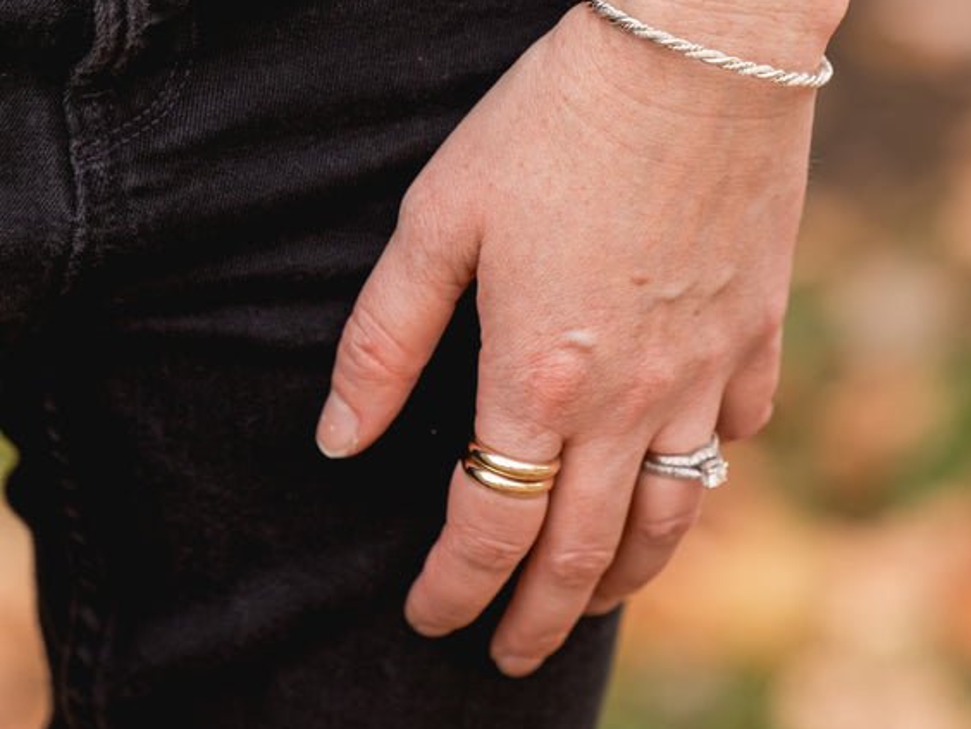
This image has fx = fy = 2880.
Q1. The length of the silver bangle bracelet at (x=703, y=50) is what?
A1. 2.5 inches.

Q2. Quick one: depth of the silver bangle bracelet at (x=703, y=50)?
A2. 27.9 inches.

